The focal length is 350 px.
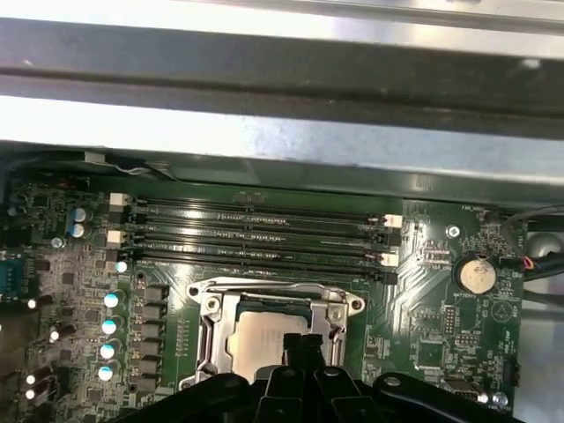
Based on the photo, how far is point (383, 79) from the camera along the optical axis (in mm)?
52

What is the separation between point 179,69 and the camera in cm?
5.2

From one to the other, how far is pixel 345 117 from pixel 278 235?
0.150m

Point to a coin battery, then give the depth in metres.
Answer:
(477,276), 0.195 metres

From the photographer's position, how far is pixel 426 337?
20.1cm

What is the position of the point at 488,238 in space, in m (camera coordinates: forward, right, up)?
(0.201, 0.121, -0.013)

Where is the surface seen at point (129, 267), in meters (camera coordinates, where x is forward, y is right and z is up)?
(0.201, -0.087, -0.030)

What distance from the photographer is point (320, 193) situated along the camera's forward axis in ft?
0.659

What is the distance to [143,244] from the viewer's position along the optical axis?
0.653 ft

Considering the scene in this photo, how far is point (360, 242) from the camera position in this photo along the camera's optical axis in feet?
0.654

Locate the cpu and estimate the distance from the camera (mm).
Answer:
(264, 339), 194 mm

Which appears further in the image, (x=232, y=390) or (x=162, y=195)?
(x=162, y=195)

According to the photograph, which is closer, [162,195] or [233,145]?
[233,145]

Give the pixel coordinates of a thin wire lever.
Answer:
[274, 284]

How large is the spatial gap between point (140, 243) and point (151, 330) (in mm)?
50

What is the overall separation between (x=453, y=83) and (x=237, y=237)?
0.161 meters

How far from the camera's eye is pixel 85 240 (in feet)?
0.668

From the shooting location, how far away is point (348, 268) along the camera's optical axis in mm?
200

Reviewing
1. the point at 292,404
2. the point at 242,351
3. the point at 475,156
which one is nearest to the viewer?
the point at 475,156

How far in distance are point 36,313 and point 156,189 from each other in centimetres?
9.9
